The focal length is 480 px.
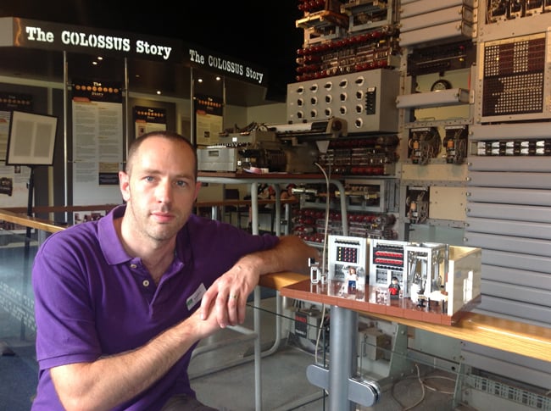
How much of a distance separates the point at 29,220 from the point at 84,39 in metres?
3.76

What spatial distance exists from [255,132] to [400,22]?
143cm

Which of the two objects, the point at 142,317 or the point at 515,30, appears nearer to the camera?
the point at 142,317

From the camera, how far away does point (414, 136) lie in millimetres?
3793

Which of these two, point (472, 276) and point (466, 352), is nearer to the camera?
point (472, 276)

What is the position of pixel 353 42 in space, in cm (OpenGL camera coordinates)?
(68, 140, -414)

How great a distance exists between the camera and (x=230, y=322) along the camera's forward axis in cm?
124

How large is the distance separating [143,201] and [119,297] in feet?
0.94

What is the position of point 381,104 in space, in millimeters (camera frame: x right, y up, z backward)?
(830, 787, -3754)

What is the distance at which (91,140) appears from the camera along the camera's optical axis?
21.8 feet

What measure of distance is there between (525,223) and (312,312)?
1.52 meters

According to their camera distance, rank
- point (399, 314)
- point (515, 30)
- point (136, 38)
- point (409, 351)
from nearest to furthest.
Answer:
point (399, 314) → point (409, 351) → point (515, 30) → point (136, 38)

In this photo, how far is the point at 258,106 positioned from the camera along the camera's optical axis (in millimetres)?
10820

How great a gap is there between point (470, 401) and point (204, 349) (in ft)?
6.37

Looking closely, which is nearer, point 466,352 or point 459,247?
point 459,247

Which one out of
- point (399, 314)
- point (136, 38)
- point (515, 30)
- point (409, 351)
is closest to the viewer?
point (399, 314)

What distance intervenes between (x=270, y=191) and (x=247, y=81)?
182 centimetres

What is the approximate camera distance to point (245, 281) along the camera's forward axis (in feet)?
4.42

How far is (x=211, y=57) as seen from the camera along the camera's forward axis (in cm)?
684

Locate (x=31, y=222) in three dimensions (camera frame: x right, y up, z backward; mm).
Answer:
(-1359, -95, -2684)

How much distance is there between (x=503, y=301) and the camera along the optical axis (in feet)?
10.6

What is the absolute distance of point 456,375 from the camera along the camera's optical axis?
105 cm

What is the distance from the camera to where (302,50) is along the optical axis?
4555mm
